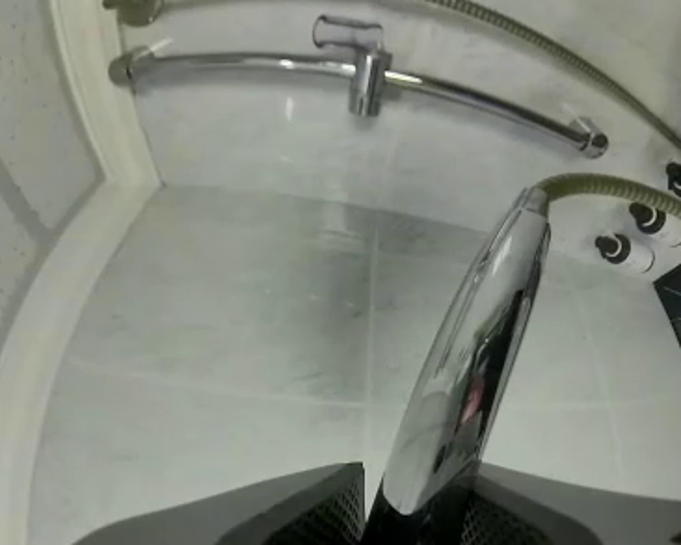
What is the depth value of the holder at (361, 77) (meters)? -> 0.284 m.
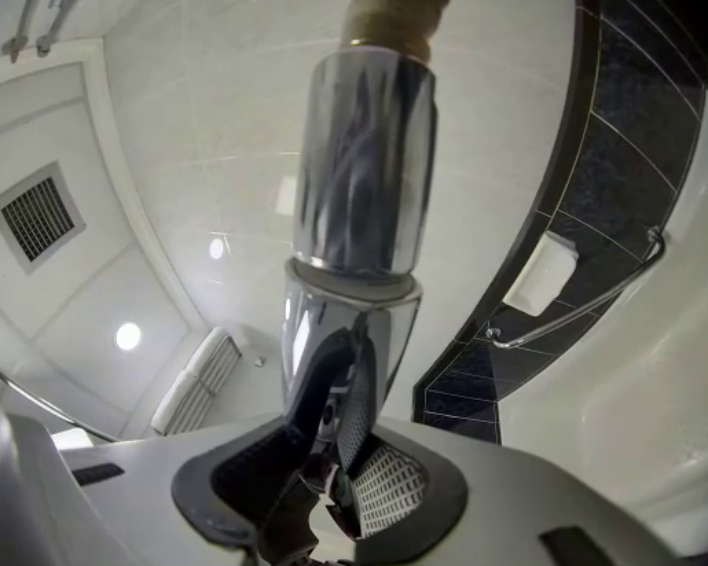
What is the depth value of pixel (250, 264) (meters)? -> 0.652 m.
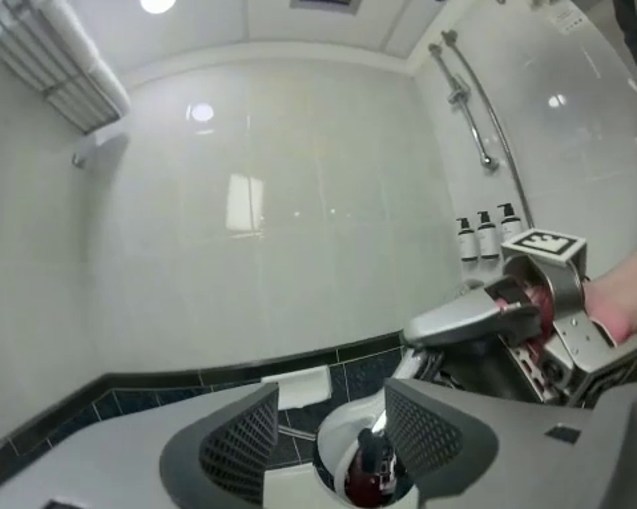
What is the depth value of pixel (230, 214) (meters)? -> 0.626 m.
